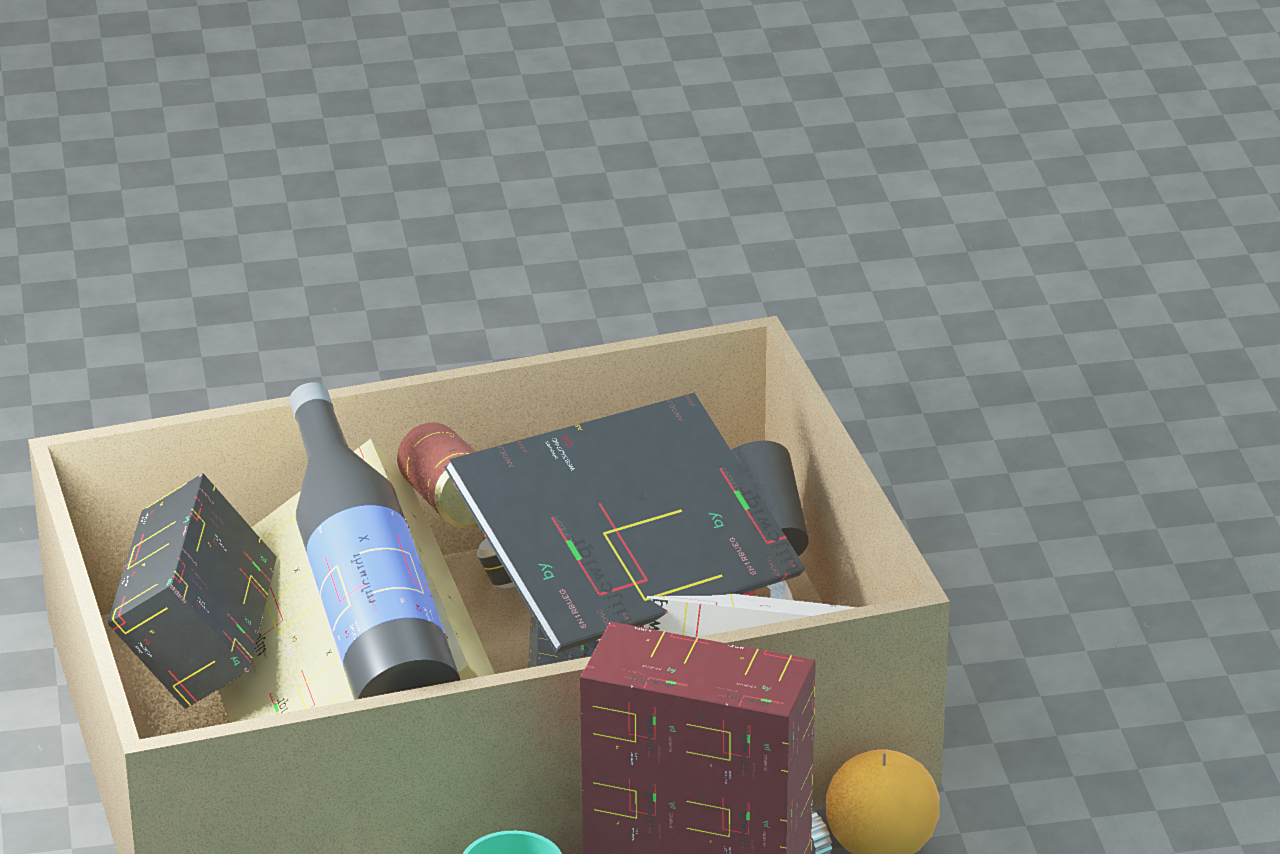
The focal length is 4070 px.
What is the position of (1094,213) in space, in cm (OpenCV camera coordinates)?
(41.3, -19.4, 370.0)

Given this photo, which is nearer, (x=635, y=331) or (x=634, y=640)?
(x=634, y=640)

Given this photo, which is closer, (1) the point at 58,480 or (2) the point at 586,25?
(1) the point at 58,480

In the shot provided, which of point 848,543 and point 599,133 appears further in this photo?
point 599,133

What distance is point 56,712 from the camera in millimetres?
3100

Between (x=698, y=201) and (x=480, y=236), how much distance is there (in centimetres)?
20.6

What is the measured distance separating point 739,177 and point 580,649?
2.823 ft

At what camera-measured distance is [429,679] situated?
112.54 inches

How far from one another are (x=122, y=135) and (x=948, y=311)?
82.0cm

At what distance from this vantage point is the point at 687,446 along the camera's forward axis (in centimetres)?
308.9

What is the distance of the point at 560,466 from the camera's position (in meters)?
3.02

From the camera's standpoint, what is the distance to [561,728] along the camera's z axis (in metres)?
2.88

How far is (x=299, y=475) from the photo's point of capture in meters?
3.18

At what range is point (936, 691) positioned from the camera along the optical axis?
2968 mm

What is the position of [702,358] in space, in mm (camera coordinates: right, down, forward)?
(50, -54, 3230)

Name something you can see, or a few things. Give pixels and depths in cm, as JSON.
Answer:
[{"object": "box", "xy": [193, 591], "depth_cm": 295.6}, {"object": "book", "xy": [622, 518], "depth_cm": 301.6}]

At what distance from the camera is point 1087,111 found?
385.5 cm

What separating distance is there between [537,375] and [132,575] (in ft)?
1.26
